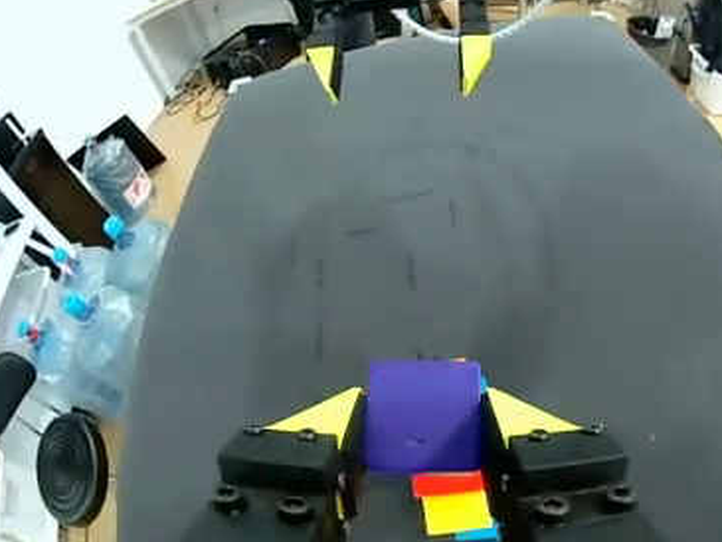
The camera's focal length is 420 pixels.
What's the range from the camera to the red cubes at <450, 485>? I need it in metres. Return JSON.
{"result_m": 0.154}
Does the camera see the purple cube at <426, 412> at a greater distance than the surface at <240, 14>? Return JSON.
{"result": false}
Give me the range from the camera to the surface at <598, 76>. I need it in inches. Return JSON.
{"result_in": 17.5}
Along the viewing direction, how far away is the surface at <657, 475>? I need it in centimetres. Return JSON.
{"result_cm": 20.8}
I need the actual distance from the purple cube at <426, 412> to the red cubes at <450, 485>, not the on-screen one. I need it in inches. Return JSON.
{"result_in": 3.0}
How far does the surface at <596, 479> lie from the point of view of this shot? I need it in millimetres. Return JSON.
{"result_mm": 62}
